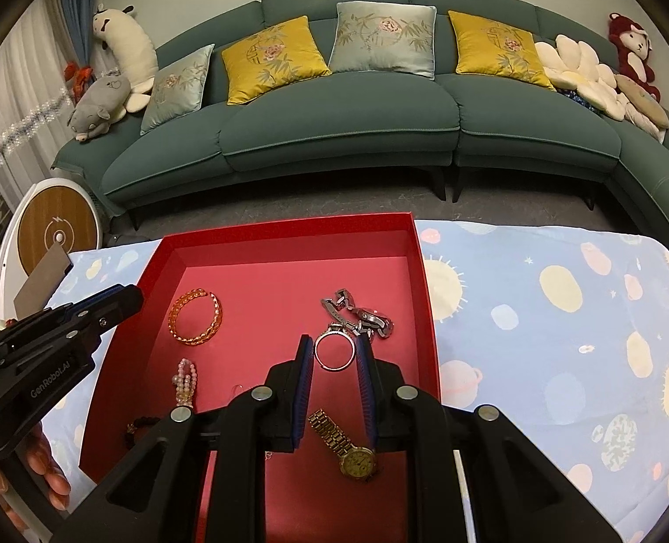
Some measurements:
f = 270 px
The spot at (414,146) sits 25.9 in from the camera.
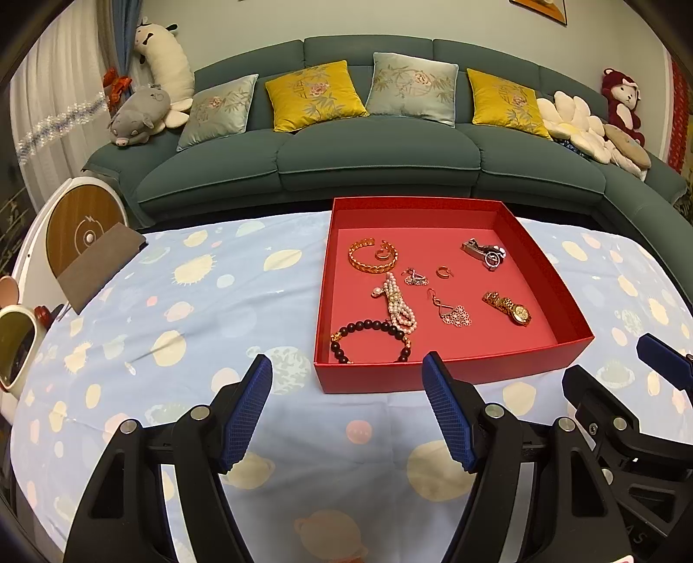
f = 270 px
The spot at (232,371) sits 8.8 in from the camera.
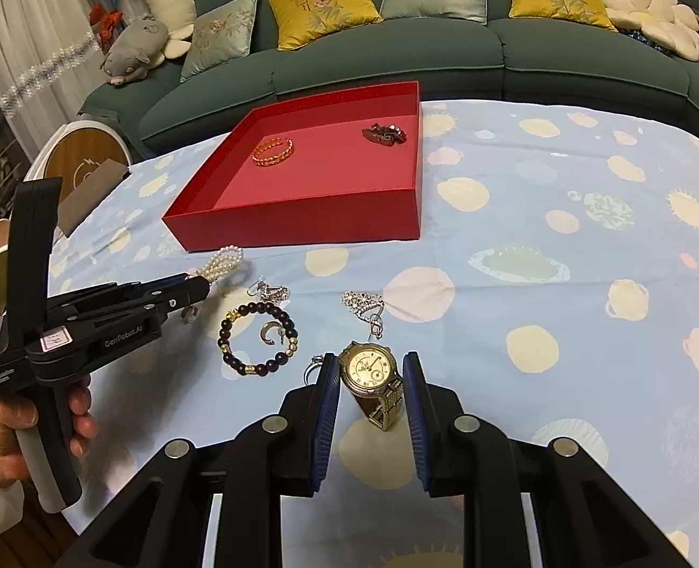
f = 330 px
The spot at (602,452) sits 4.8 in from the camera.
